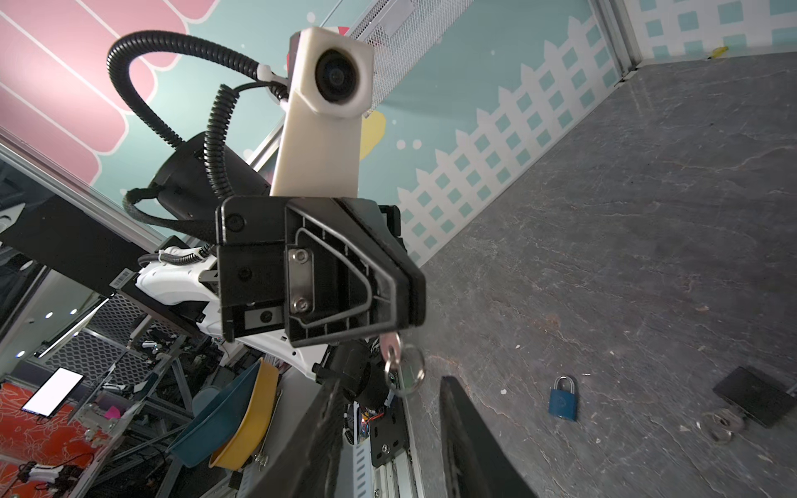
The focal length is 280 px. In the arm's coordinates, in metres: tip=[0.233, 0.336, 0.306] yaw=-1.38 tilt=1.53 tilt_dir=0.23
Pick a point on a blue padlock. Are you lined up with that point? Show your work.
Blue padlock: at (563, 400)
Going straight down, the gripper lands: below the image
Error right in the image ~ 0.007 m
Error up in the image ~ 0.122 m
Image right, in the arm's axes = (cos(yaw), sin(yaw)) = (cos(-1.38), sin(-1.38)) = (0.190, -0.982)
Image up, in the arm's axes = (-sin(yaw), cos(yaw)) = (0.982, 0.190)
Move = error right * image right + error up * image up = 0.007 * (0.190, -0.982) + 0.122 * (0.982, 0.190) = (0.121, 0.016) m
Target = tip + move = (0.233, 0.336) + (0.121, 0.016) = (0.354, 0.352) m
Length of the move = sqrt(0.121**2 + 0.016**2) = 0.122 m
Lined up (within 0.02 m)? 0.122 >= 0.02, so no
